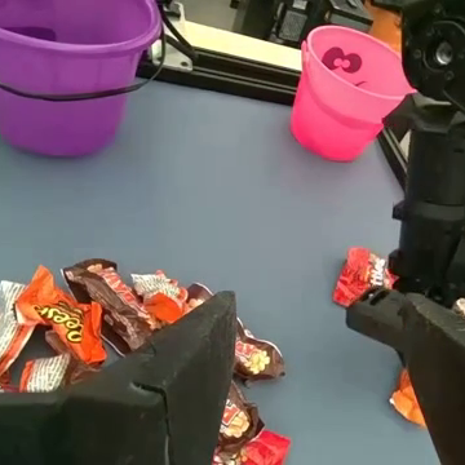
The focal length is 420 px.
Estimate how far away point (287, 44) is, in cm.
215.4
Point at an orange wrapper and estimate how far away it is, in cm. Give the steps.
Position in the image: (49, 308)
Edges: (26, 289), (100, 339)
Span in pixels = √((100 − 26)² + (339 − 289)²) = 89 px
Real span ≈ 5.7 cm
Depth = focal length × real span ÷ span in pixels = 420 × 5.7 ÷ 89 = 26.9 cm
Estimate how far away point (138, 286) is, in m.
0.312
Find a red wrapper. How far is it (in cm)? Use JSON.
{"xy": [364, 273], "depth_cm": 42.3}
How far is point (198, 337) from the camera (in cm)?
7.5
